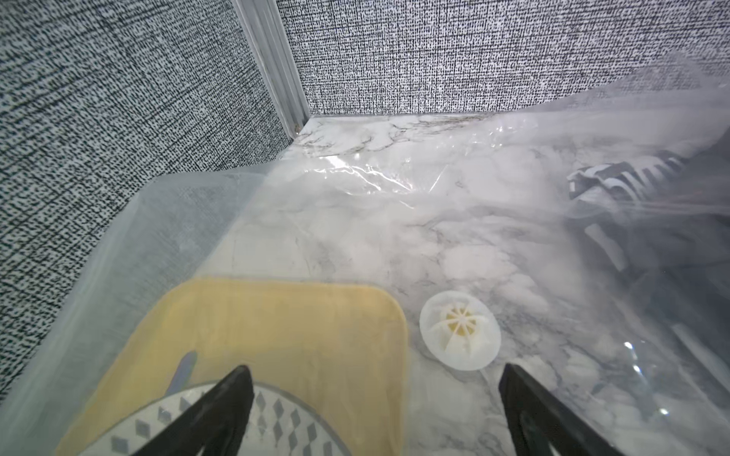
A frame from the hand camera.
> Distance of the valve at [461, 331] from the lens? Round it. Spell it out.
Eighteen centimetres.
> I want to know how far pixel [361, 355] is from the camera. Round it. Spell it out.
Eighteen centimetres.
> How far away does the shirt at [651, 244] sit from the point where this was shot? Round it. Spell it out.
Twenty centimetres.
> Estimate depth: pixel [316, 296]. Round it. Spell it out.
Twenty-one centimetres.
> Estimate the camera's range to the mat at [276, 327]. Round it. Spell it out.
Twenty centimetres.
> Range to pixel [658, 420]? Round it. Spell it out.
Fourteen centimetres.
